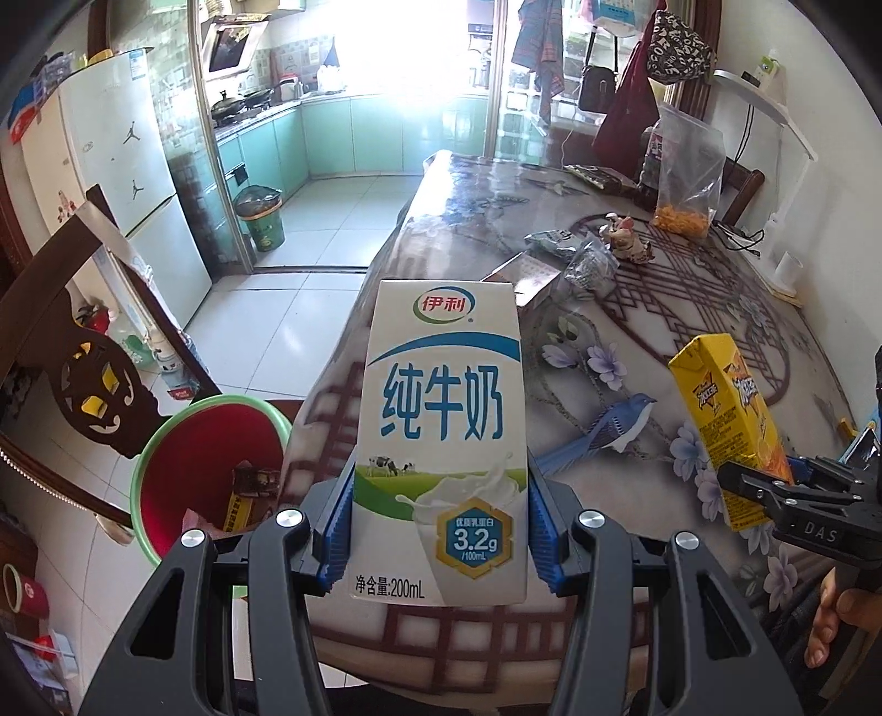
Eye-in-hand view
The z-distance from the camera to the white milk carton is nine centimetres.
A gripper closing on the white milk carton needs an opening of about five centimetres.
